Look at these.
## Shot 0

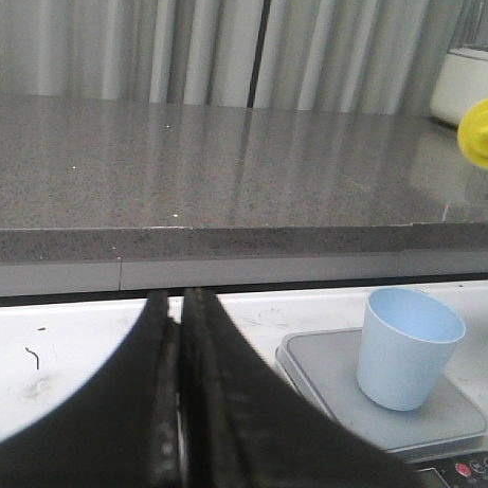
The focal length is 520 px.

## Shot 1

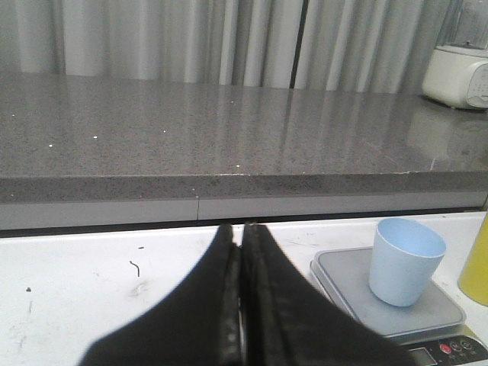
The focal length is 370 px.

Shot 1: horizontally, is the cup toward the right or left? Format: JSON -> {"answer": "right"}
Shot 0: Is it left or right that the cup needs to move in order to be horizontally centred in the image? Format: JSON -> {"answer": "left"}
